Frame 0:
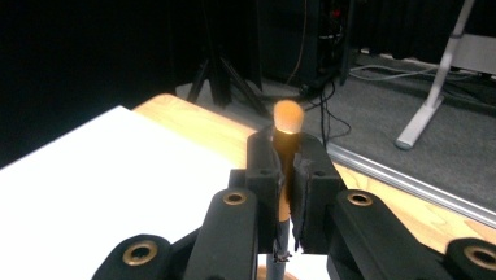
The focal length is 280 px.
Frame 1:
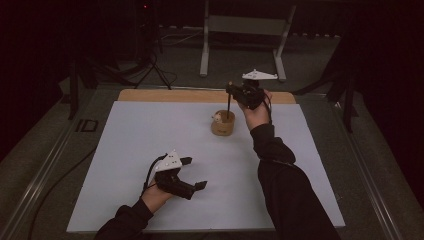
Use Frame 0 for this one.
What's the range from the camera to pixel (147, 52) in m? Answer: I'd say 1.29 meters.
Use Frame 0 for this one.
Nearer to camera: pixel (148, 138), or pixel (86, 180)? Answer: Pixel (86, 180) is closer.
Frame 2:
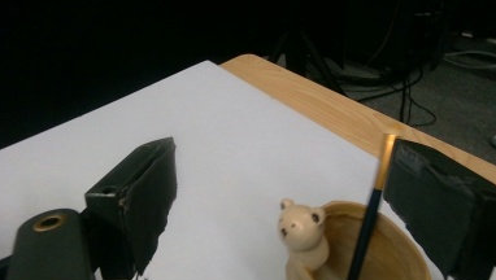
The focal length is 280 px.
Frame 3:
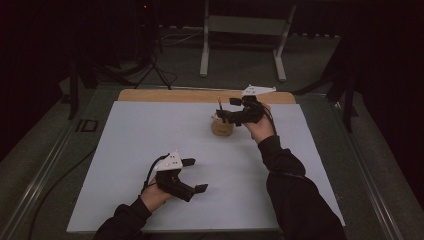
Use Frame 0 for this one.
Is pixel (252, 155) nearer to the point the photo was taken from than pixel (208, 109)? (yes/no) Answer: Yes
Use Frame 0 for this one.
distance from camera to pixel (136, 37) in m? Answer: Depth: 1.22 meters.
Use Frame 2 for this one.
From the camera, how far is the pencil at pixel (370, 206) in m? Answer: About 0.12 meters from the camera.
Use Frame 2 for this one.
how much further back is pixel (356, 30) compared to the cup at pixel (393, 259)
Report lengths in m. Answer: 1.26 meters, approximately.
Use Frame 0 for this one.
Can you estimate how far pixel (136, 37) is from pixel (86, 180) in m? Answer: Estimated: 1.00 meters.
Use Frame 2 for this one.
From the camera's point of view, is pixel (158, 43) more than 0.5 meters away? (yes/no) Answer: Yes
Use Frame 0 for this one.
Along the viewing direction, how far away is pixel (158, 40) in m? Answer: About 1.30 meters from the camera.
